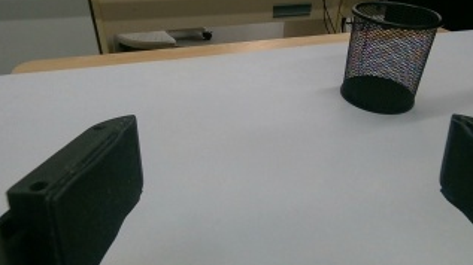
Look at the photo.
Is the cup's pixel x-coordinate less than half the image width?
no
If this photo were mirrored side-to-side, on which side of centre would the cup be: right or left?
left
